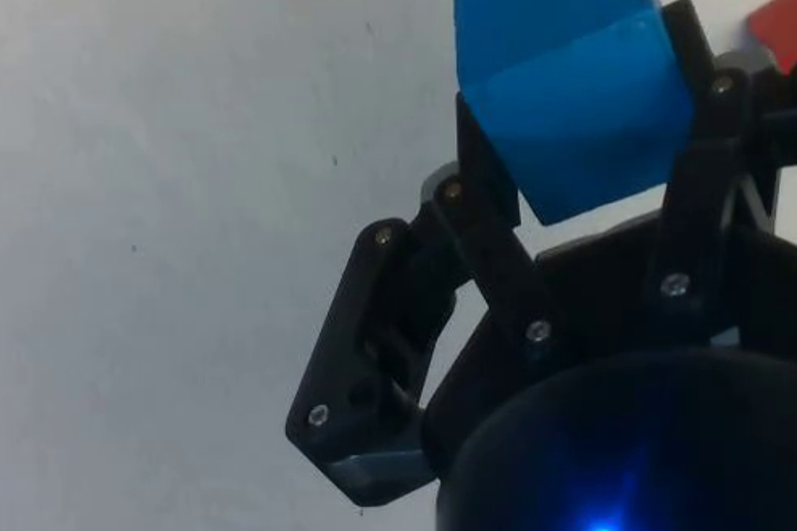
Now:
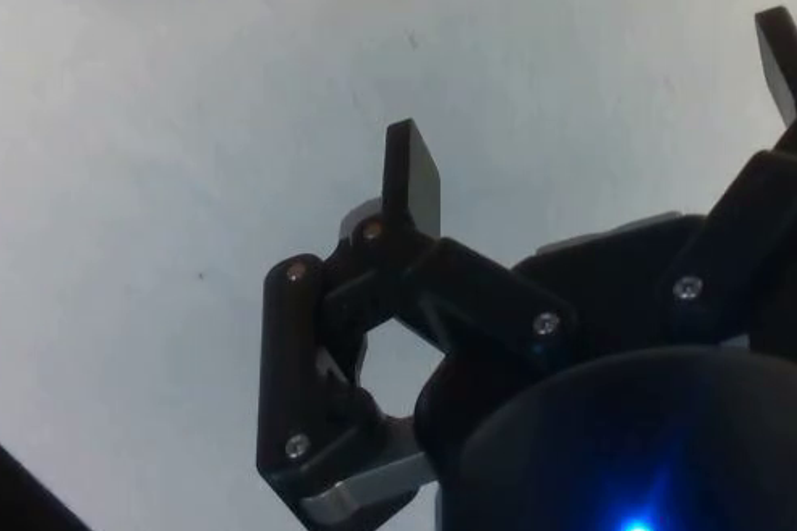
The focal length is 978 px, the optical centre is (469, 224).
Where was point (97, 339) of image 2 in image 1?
[13, 303]
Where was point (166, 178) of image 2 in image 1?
[111, 139]
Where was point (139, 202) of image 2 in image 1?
[79, 162]
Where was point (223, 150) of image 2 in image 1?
[172, 116]
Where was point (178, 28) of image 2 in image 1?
out of view
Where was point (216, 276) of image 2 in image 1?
[147, 244]
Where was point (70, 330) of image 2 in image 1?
out of view
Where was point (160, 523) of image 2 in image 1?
[49, 506]
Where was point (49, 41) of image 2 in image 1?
out of view
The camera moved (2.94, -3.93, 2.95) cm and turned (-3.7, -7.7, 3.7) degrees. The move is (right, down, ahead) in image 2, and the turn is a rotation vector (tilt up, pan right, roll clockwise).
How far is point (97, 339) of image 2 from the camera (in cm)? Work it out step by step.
Same point in image 1: (13, 303)
Lens distortion: small
Corrected for the turn = (13, 303) rotated by (3.7, 7.7, -3.7) degrees = (169, 261)
Shift in y = 261 − 339 = -78 px
Pixels from centre = 261 − 224 = 37 px
Depth = (focal length × move down − pixels from centre × move ahead) ÷ shift = (978 × (-3.93) − 37 × 2.95) ÷ (-78) = (-3843.54 − 109.15) ÷ (-78) = -3952.69 ÷ (-78) = 50.7 cm
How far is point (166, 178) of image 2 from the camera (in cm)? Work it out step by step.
Same point in image 1: (111, 139)
Lens distortion: small
Corrected for the turn = (111, 139) rotated by (3.7, 7.7, -3.7) degrees = (245, 98)
Shift in y = 98 − 178 = -80 px
Pixels from centre = 98 − 224 = -126 px
Depth = (focal length × move down − pixels from centre × move ahead) ÷ shift = (978 × (-3.93) − (-126) × 2.95) ÷ (-80) = (-3843.54 − (-371.7)) ÷ (-80) = -3471.84 ÷ (-80) = 43.4 cm
